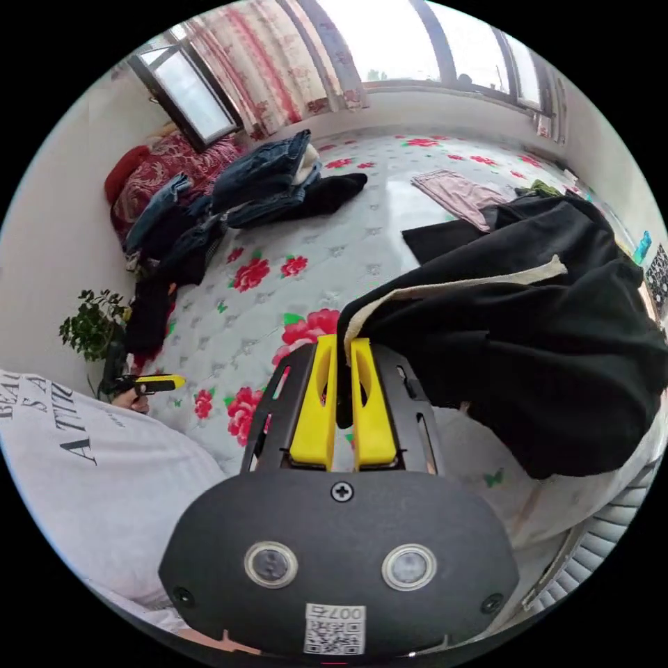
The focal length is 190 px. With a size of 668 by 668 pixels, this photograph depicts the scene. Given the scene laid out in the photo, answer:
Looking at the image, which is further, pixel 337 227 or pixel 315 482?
pixel 337 227

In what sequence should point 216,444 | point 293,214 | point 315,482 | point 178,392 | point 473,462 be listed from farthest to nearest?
point 293,214
point 178,392
point 216,444
point 473,462
point 315,482

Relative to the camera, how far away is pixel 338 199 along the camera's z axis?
535 millimetres

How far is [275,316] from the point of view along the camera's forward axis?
44.5cm

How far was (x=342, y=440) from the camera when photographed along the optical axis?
292 mm

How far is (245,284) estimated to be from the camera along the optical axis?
53.5cm

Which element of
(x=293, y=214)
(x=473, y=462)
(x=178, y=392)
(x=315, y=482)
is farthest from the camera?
(x=293, y=214)

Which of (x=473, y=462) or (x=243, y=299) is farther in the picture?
(x=243, y=299)

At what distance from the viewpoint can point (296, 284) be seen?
46.7 cm

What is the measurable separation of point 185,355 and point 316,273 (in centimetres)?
48.4

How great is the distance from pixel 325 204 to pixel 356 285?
0.336 metres

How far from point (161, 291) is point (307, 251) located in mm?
671

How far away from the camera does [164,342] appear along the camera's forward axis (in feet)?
1.948

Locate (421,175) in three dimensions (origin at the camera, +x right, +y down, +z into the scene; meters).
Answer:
(0.323, -0.597, 0.514)

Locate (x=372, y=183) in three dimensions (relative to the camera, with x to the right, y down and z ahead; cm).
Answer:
(14.8, -57.7, 57.8)

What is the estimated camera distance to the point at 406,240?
16.34 inches

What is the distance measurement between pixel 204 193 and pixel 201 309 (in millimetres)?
566

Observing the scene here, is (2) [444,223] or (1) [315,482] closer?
(1) [315,482]

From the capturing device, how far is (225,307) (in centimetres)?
52.7

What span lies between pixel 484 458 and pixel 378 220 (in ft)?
1.956

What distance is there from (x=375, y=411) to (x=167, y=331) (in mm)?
874

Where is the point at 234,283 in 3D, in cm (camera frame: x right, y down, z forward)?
(-31.2, -17.6, 55.9)

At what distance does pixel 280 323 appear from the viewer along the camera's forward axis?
432mm
